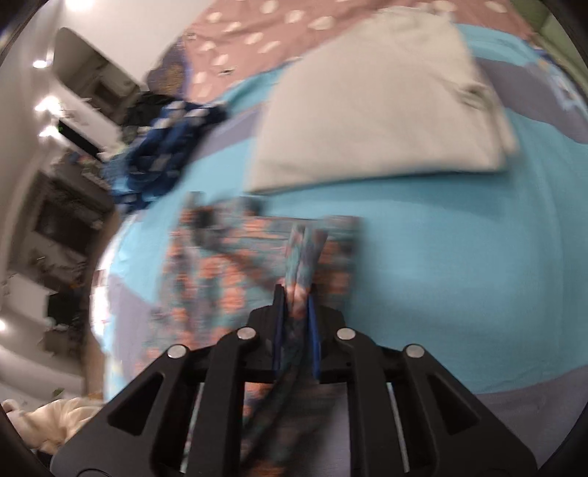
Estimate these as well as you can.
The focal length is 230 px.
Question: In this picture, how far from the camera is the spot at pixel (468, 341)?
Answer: 92 mm

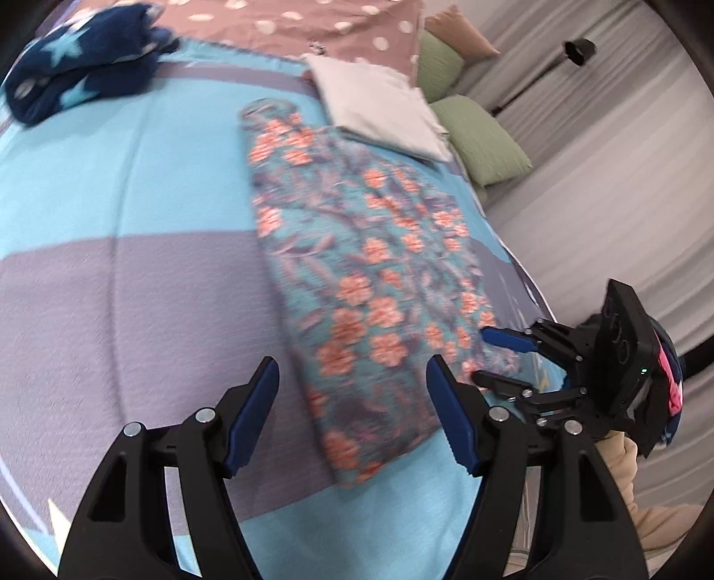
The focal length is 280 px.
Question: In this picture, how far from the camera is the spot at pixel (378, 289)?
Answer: 184 mm

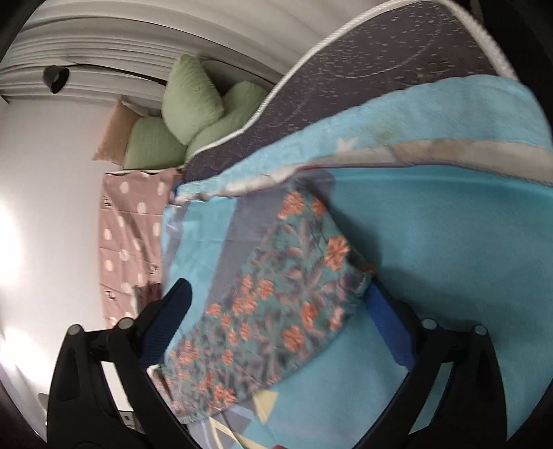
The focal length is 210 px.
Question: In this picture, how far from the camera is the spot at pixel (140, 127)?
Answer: 1006 mm

